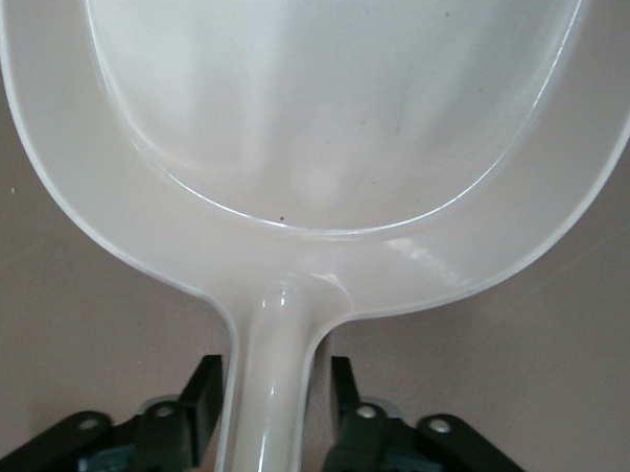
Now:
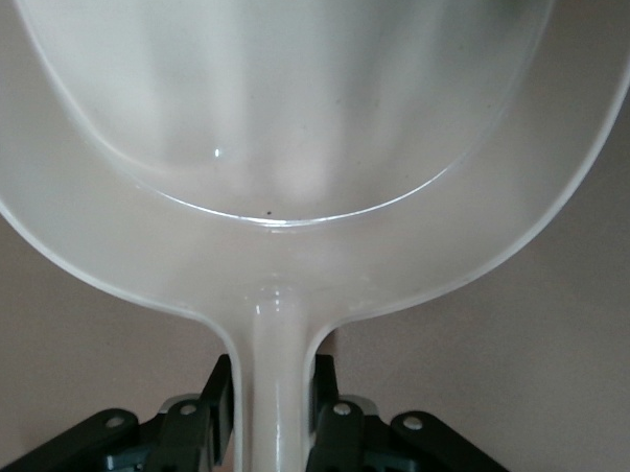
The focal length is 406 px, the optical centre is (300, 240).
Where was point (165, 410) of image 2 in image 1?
on the gripper
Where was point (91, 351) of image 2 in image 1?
[122, 328]
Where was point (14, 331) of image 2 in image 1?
[48, 299]
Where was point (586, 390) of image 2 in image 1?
[615, 424]
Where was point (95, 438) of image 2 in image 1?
on the gripper
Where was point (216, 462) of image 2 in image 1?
on the gripper
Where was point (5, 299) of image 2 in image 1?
[47, 264]
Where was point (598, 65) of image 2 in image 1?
out of view
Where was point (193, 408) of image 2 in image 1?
on the gripper
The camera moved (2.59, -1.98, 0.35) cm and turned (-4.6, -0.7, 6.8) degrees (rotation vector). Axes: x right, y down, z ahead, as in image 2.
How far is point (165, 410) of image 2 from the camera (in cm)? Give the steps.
In image 1: it moves with the camera, so can't triangulate
Depth by eye ≈ 12.3 cm
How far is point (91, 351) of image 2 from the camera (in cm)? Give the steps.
In image 1: (122, 328)
Lens distortion: small
With the camera's turn undone = (122, 328) rotated by (4.6, 0.7, -6.8) degrees = (140, 314)
Parallax in x = 140 − 91 = 49 px
Pixels from centre = 140 − 300 = -160 px
Depth = (focal length × move right − pixels from centre × move ahead) / parallax = (406 × 2.59 − (-160) × 0.35) / 49 = (1051.54 − (-56)) / 49 = 1107.54 / 49 = 22.6 cm
